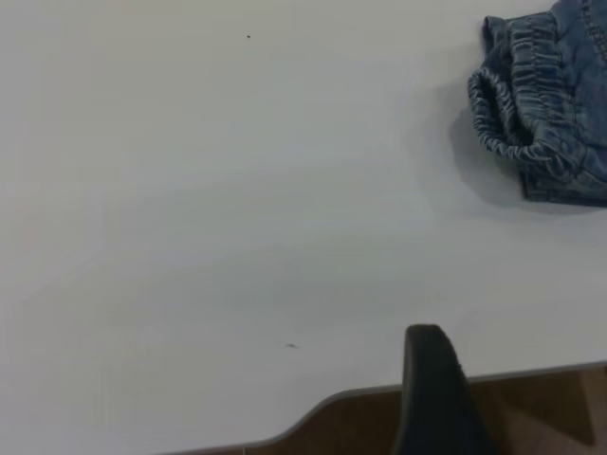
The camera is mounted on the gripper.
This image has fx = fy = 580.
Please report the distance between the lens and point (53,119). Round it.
50 cm.
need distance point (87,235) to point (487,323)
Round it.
That's roughly 30 cm.
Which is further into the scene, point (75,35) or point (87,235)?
The farther one is point (75,35).
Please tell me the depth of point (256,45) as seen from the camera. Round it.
It's roughly 53 cm from the lens.
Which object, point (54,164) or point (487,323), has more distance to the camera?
Probably point (54,164).
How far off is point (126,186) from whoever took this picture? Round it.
47 cm from the camera.
